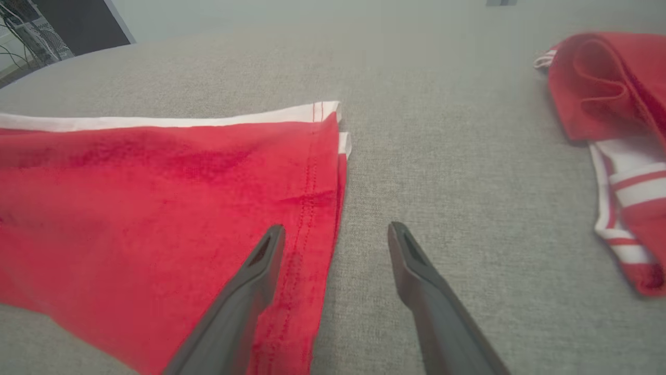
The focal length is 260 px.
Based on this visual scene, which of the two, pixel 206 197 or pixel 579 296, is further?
pixel 206 197

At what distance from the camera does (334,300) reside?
4.64 inches

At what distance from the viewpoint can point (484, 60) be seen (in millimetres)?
203

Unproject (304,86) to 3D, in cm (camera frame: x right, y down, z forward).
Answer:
(-2.2, -10.0, 20.8)

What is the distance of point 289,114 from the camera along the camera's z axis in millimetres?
165

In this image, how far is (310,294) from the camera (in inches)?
4.62

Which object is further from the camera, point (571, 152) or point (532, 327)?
point (571, 152)

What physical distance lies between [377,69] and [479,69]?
79 millimetres

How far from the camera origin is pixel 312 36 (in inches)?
10.85

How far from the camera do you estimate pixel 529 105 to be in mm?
164

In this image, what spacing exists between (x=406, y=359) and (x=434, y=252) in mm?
48

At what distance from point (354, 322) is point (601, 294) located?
105mm

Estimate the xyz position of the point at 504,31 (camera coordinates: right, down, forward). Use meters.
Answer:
(0.165, -0.171, 0.237)

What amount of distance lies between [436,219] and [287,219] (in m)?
0.076

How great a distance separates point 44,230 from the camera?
142mm

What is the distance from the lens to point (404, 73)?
0.661 ft

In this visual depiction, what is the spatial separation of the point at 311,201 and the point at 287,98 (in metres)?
0.107

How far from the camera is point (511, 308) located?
0.106m

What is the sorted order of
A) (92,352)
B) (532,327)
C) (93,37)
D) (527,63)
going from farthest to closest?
(93,37), (527,63), (92,352), (532,327)

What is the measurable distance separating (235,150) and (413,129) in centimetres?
11.2

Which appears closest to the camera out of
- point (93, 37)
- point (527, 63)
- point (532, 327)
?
point (532, 327)

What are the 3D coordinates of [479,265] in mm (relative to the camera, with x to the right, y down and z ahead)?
(67, 26, 115)

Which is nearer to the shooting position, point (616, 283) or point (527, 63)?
point (616, 283)
